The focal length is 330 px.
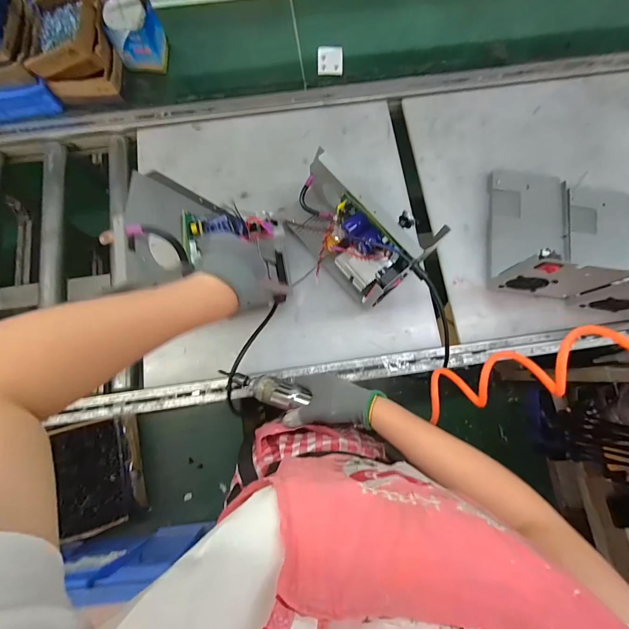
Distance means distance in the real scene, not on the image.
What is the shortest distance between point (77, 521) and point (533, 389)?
1.426 meters

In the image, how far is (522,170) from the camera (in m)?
0.720

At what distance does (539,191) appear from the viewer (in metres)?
0.714

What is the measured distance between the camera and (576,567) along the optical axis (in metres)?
0.287

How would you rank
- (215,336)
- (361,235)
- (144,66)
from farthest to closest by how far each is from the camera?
(144,66)
(215,336)
(361,235)

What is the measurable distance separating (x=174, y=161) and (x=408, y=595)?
81.7cm

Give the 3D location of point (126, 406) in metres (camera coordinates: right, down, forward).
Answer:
(-0.355, 0.174, 0.629)

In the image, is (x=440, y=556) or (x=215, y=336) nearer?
(x=440, y=556)

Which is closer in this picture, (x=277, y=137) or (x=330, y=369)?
(x=330, y=369)

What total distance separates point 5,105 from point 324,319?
33.50 inches

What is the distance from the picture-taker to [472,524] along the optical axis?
0.232 m

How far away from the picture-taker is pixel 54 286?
710mm

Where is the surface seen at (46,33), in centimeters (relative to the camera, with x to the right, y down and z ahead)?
(-57.4, -60.2, 69.0)

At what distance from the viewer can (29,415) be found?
0.224m

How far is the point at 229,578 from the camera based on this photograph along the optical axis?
0.164 m

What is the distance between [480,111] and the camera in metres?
0.763

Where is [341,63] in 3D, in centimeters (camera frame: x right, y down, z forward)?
(6.4, -60.3, 77.7)

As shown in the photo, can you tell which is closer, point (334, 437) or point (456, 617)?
point (456, 617)

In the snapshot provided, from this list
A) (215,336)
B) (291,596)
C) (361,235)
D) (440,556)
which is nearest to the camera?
(291,596)

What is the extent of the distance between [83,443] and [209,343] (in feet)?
0.854

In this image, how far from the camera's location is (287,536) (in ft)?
0.634

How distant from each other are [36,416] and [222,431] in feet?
1.358

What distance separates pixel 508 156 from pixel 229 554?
2.876ft
